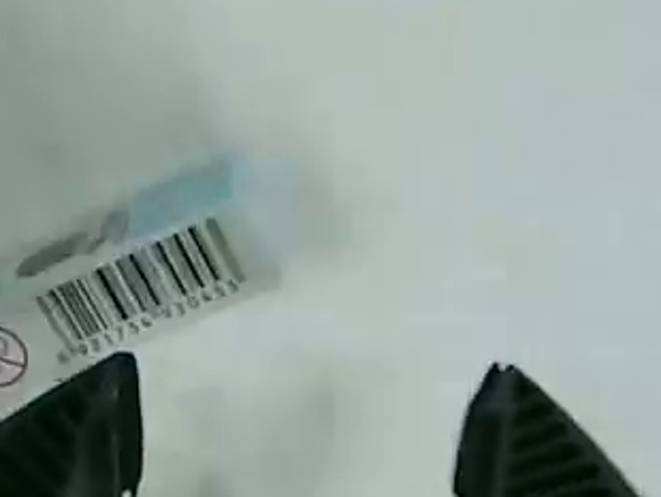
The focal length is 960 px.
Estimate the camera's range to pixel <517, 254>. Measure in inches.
The camera is 6.8in from pixel <517, 254>.

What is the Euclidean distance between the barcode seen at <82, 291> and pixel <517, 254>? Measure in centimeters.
7.7cm

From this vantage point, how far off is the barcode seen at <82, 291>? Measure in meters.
Around 0.165m.

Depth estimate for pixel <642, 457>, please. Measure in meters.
Its depth is about 0.190m.

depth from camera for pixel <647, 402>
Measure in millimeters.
The depth is 186mm.

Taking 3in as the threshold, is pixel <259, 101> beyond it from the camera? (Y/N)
Y.

